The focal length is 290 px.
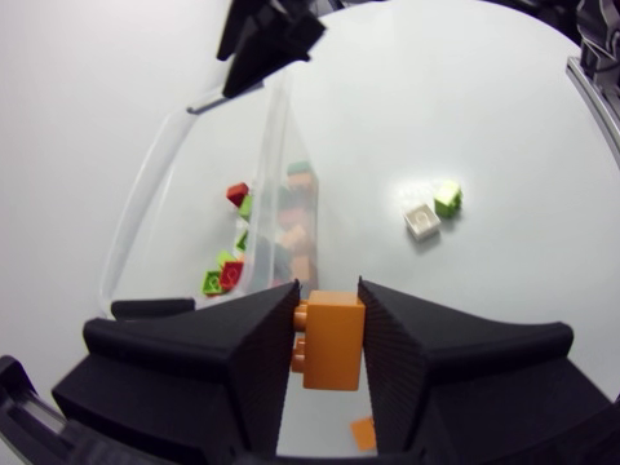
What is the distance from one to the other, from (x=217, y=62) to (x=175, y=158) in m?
0.61

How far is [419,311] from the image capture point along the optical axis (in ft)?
0.21

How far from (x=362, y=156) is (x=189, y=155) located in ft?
0.82

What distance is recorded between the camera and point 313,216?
374 mm

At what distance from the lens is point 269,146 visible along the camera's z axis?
0.23 metres

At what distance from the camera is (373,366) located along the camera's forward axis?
8.0 centimetres

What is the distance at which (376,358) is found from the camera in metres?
0.08

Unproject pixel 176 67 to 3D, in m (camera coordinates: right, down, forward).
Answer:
(-0.362, -0.424, 0.627)

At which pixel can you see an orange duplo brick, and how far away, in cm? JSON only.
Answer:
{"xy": [333, 342], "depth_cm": 9.5}

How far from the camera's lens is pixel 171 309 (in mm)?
175

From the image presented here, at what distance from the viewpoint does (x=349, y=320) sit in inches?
3.70

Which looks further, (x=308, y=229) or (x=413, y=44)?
(x=413, y=44)

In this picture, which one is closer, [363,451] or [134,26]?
[363,451]

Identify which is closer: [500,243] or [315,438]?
[315,438]

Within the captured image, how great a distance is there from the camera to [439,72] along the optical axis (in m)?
0.45

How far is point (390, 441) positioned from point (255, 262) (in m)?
0.13

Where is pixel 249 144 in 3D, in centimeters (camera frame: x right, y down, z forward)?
(-8.5, -12.2, 38.9)

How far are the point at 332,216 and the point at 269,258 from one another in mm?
214
